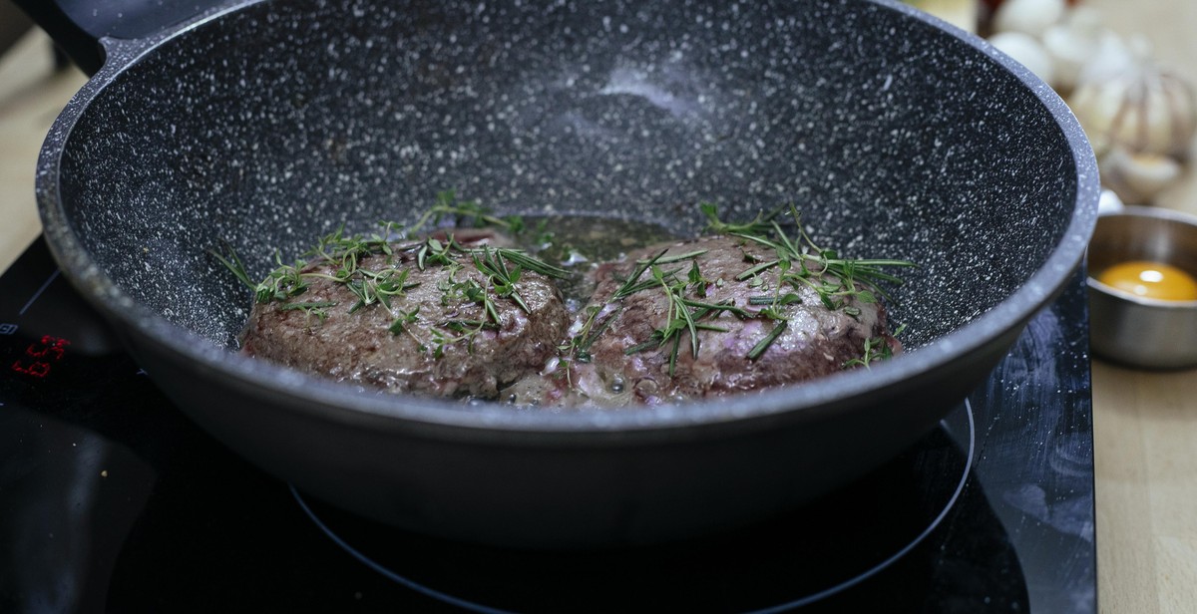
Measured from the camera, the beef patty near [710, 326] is 0.39 metres away.
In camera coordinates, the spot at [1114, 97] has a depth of 0.56 metres.
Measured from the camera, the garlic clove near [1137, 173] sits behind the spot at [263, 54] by 0.09 metres.
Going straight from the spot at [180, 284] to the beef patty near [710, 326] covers 0.16 metres.
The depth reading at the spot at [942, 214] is 0.44 metres.
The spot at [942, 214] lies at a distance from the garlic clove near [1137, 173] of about 0.15 metres.
